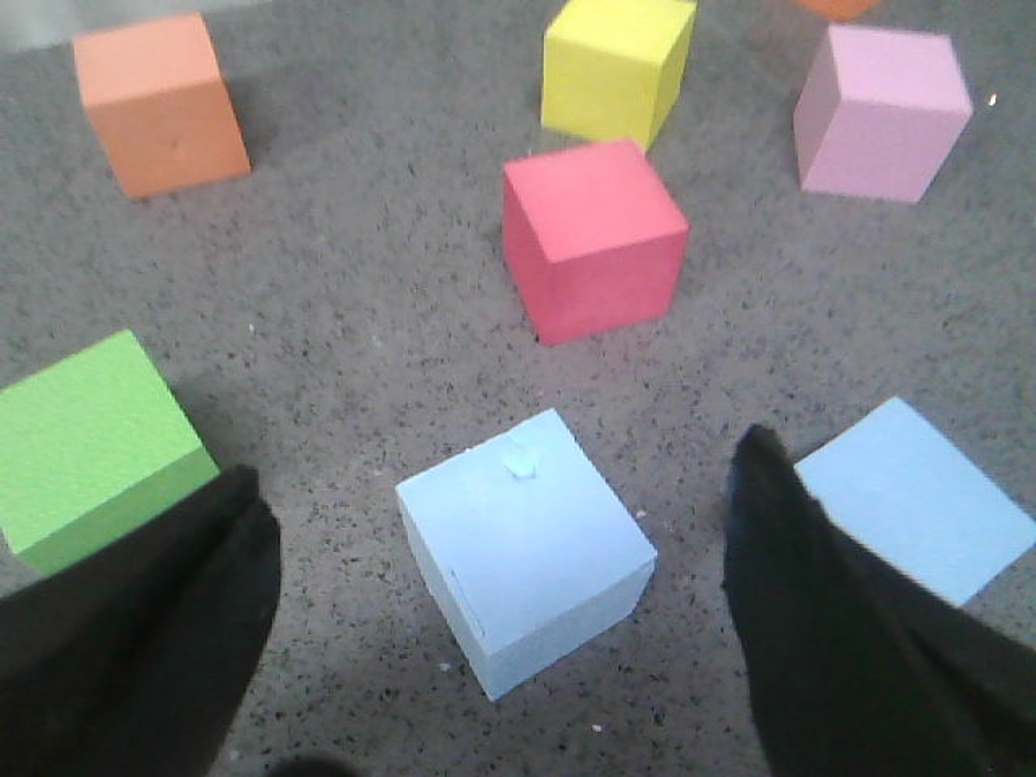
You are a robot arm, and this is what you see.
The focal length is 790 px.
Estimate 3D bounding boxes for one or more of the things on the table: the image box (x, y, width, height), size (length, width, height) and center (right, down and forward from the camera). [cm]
light blue cube: [397, 410, 260, 289]; [6.2, 6.1, 6.0]; [0.1, 5.9, 27.0] cm
pink cube: [503, 141, 187, 204]; [6.3, 6.0, 5.9]; [3.0, -6.1, 34.8] cm

